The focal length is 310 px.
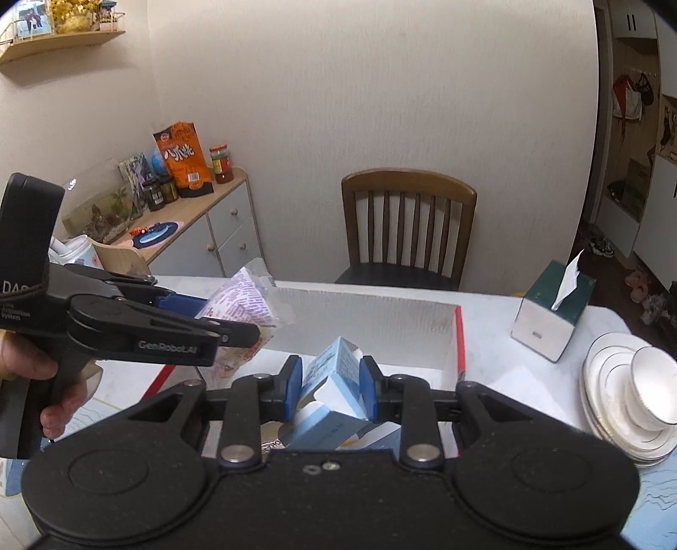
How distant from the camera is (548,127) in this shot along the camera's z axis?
0.776m

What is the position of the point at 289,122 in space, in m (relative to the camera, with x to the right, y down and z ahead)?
(-0.143, -0.569, 0.963)

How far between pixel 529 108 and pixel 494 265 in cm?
63.0

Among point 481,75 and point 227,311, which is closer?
point 227,311

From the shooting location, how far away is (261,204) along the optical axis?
1170 mm

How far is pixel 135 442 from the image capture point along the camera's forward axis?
0.052 m

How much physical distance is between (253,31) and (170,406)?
1.154m

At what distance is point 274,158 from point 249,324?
977 mm

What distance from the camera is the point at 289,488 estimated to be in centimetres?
4.7

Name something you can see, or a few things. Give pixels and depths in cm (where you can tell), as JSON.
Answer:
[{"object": "green tissue box", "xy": [550, 317], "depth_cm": 33.6}, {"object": "pale blue carton", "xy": [334, 381], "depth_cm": 11.8}, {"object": "bowl", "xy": [635, 394]}]

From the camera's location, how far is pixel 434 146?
0.925 metres

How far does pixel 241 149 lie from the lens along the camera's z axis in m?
1.047

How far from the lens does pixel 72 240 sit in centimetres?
54.6

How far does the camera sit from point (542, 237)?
101.8 cm

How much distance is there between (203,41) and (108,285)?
3.694ft

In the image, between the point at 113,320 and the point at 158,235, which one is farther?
the point at 158,235

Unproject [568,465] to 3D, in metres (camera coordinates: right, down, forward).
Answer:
(0.048, 0.036, 0.043)
